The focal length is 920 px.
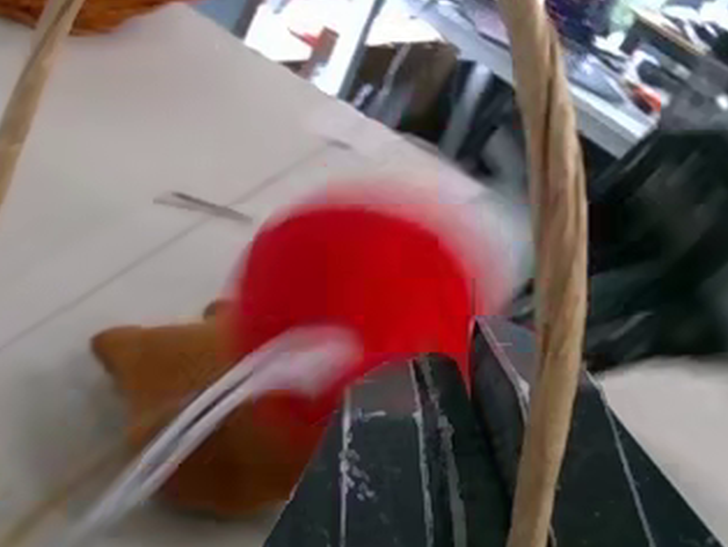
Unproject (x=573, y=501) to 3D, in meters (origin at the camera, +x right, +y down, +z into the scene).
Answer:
(0.015, 0.016, 0.064)

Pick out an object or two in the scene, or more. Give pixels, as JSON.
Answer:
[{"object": "orange-brown bear plush toy", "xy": [230, 471]}]

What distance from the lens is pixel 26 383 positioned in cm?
31.7

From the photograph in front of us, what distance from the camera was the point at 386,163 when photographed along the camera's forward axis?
0.689 meters

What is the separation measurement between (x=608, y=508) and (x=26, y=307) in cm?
32.6

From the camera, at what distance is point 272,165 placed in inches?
22.99

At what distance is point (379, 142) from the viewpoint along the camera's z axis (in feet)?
2.368

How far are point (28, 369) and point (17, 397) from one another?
0.017 m

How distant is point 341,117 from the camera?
729 mm

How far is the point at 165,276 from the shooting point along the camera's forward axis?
417 mm

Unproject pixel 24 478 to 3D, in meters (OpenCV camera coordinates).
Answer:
(-0.104, 0.063, 0.278)

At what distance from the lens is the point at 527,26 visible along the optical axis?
0.202ft

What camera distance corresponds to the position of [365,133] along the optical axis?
2.365 ft
